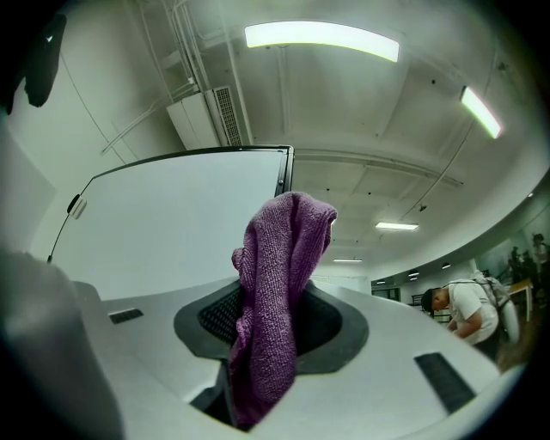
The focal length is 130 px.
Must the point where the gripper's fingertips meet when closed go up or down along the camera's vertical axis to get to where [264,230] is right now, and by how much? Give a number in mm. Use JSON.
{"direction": "up", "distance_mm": 42}

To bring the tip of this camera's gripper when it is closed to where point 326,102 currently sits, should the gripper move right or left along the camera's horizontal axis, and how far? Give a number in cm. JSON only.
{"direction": "right", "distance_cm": 68.8}

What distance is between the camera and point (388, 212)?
9.856 feet

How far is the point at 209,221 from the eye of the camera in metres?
0.15

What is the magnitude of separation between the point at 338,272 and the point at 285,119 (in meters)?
5.58

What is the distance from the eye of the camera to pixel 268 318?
2.70 inches

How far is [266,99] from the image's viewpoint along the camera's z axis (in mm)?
1385

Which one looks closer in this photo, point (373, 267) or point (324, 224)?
point (324, 224)

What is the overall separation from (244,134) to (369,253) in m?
5.84

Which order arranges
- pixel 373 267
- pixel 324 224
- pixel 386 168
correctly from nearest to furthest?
pixel 324 224, pixel 386 168, pixel 373 267

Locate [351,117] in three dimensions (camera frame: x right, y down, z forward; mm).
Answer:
(1074, -1333, 1367)

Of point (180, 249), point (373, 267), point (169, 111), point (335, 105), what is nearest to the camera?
point (180, 249)

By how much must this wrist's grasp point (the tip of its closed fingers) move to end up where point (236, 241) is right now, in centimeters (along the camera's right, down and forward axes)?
(-3.3, -2.3, 3.2)

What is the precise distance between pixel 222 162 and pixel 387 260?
589.1cm

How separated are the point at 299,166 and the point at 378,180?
5.656 ft

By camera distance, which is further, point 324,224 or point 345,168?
point 345,168

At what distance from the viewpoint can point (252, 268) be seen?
8.5 centimetres

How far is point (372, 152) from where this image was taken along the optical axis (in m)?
1.70

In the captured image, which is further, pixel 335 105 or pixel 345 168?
pixel 345 168

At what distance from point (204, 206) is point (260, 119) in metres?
2.02

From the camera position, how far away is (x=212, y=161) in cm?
22.6

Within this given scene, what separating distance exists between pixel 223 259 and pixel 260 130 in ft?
7.03

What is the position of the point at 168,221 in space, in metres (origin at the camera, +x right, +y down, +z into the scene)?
(-0.153, 0.010, 0.160)

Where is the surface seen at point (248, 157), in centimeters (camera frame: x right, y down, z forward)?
(-4.4, -10.4, 22.2)

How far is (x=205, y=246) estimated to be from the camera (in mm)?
138

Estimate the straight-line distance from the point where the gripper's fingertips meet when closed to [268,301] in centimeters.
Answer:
3.4

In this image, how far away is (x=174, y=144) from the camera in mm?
1410
